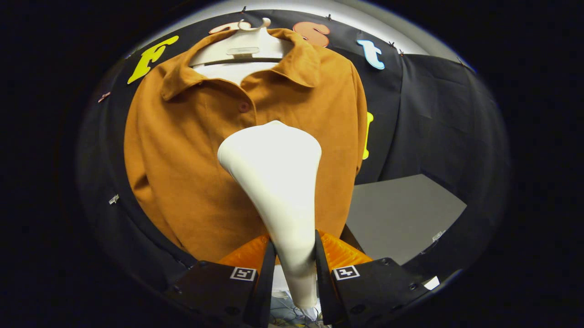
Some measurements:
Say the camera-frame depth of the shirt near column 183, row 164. 166 mm
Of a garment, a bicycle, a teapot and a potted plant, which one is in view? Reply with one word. Garment
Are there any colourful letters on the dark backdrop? Yes, there are.
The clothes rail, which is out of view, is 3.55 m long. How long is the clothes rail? The clothes rail is 3.55 m long.
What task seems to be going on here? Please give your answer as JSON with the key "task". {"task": "holding a white handheld tool up to a hanging shirt, possibly to steam it"}
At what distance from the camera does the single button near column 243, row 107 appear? 163 mm
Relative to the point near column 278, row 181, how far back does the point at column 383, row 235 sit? 143 mm
